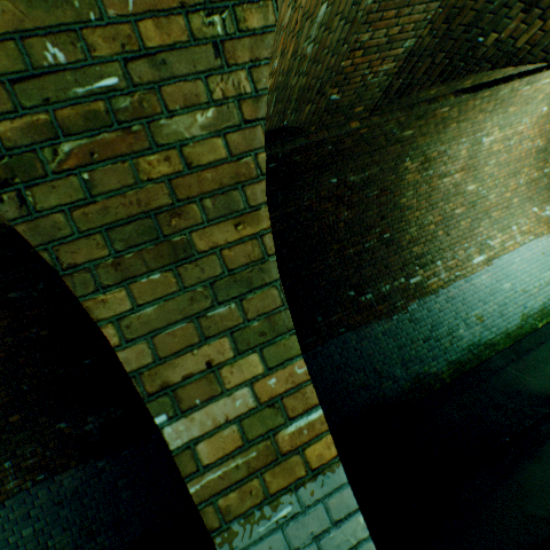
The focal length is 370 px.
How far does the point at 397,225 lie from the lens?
697cm

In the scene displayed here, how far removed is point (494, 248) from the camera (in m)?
7.64

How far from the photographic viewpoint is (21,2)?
1012 millimetres

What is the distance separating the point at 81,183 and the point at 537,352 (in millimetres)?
8327

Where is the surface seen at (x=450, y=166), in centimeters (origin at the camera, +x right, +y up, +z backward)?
(341, 209, -693)

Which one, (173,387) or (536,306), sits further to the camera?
(536,306)

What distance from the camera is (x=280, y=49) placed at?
2.04 metres

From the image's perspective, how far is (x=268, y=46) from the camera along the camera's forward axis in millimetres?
1266

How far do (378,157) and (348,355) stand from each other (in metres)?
3.44

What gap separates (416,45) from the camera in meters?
3.55

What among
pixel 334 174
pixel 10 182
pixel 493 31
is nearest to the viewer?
pixel 10 182

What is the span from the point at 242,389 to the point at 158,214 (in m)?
0.65

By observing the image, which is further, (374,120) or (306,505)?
(374,120)

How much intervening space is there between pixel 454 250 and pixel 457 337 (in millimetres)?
1776

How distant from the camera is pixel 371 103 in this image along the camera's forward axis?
4308 mm

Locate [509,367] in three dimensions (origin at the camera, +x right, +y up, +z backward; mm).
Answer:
(4465, -1757, -6798)

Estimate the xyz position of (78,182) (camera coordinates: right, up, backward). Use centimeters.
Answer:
(-60, 28, -115)

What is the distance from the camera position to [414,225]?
280 inches

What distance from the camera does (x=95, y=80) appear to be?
1119 mm

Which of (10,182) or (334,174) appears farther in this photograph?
(334,174)

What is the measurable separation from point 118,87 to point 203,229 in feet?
1.63

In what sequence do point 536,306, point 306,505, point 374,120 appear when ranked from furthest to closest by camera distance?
1. point 536,306
2. point 374,120
3. point 306,505

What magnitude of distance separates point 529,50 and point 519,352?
5.65 m
